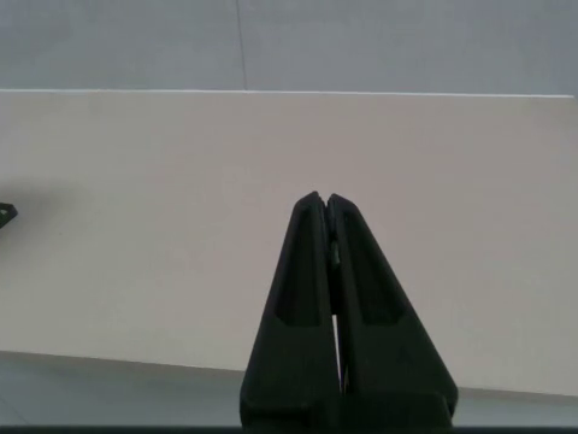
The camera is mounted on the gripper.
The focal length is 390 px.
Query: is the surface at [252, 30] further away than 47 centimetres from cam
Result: Yes.
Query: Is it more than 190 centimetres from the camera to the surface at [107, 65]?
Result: No.
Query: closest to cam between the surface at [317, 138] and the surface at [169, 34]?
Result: The surface at [317, 138].
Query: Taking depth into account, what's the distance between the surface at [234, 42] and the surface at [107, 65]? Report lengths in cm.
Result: 26.7 centimetres.
